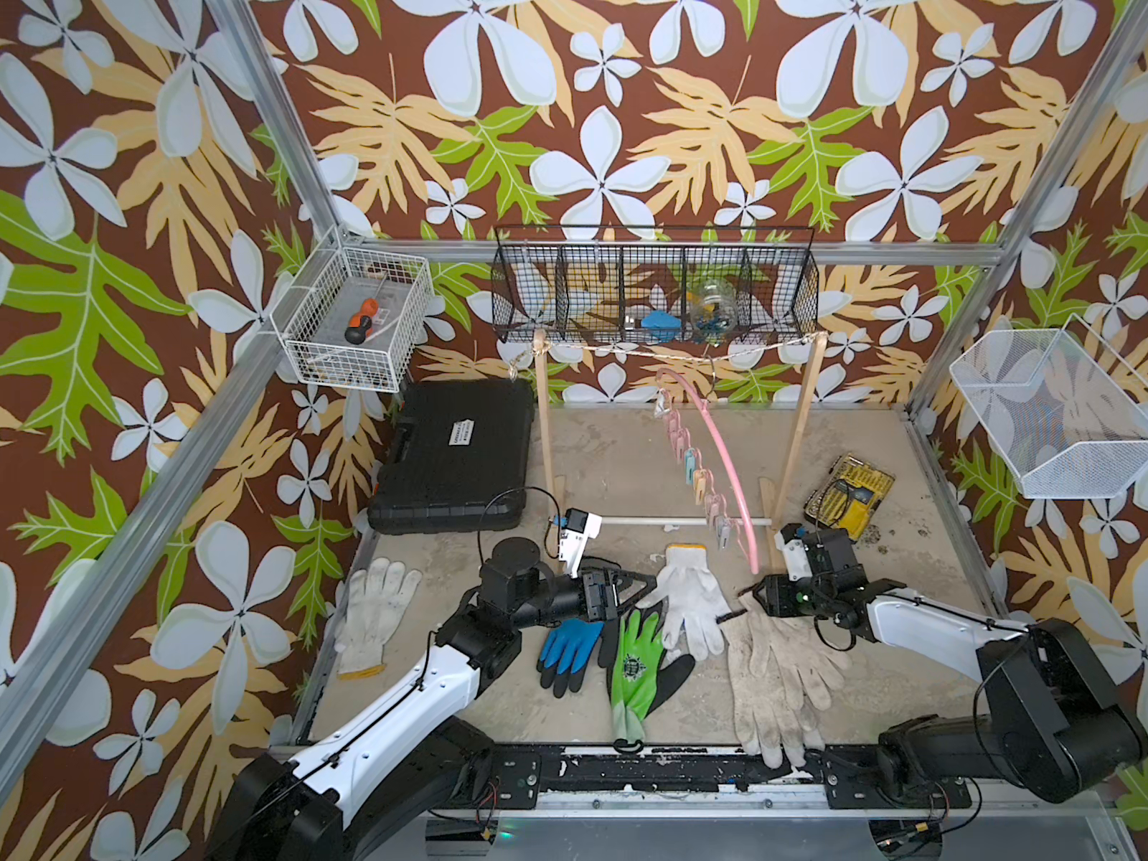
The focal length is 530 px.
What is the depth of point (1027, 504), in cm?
91.1
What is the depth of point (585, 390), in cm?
124.4
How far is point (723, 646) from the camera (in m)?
0.871
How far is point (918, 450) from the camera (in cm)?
119.1
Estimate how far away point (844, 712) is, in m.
0.822
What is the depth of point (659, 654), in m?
0.858
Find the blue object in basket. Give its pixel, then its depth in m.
(661, 326), 0.960 m
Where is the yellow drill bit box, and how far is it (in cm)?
(844, 500), 103.6 cm
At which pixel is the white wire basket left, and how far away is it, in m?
(355, 316), 0.818 m
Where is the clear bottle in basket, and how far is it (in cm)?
(717, 296), 93.9 cm
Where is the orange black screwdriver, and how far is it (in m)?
(361, 326), 0.813 m
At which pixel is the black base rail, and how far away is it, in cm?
(543, 778), 76.0 cm
